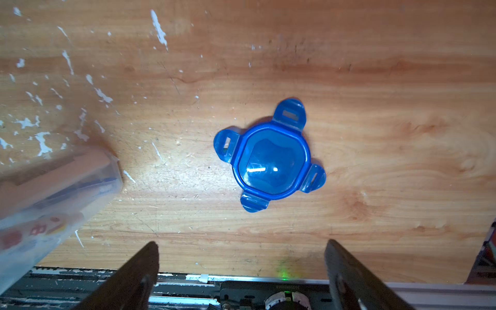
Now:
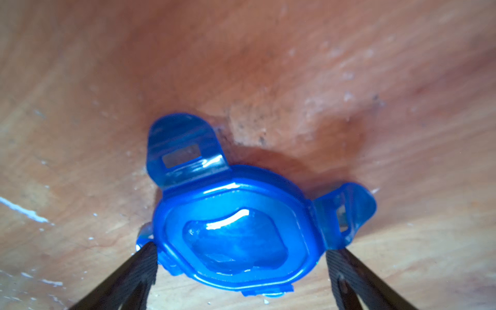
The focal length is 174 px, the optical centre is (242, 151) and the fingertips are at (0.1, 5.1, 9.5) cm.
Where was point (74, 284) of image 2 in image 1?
[121, 105]
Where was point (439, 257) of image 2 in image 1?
[346, 168]
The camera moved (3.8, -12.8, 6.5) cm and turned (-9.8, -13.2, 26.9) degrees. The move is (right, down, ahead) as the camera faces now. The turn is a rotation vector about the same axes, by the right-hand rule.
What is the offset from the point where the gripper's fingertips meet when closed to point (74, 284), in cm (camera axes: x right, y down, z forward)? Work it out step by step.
In image 1: (121, 105)
Lens distortion: small, but non-square pixels can throw off triangulation
Estimated depth ≈ 14.4 cm
Right of the camera ≈ -14.0 cm
Down from the camera ≈ 10.3 cm
From the fingertips = (right, down, depth) - fingertips = (-14.0, 10.3, 14.4) - (0.1, 5.1, 9.5) = (-14.1, 5.2, 4.9) cm
Between the fingers? no
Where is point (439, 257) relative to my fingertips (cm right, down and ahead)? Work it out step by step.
In image 1: (346, 168)
Lens distortion: small
With the camera's turn undone = (346, 168) rotated by (9.8, 13.2, -26.9) degrees = (400, 69)
Parallax in y = 69 - 257 = -188 px
Pixels from centre = 69 - 151 = -82 px
Depth = (focal length * move down - pixels from centre * move ahead) / parallax = (174 * (-12.8) - (-82) * 6.5) / (-188) = (-2227.2 - (-533)) / (-188) = -1694.2 / (-188) = 9.0 cm
Right of the camera ≈ 10.3 cm
Down from the camera ≈ 5.2 cm
From the fingertips = (right, down, depth) - fingertips = (10.3, 5.2, 9.0) - (0.1, 5.1, 9.5) = (10.2, 0.1, -0.5) cm
Between the fingers? no
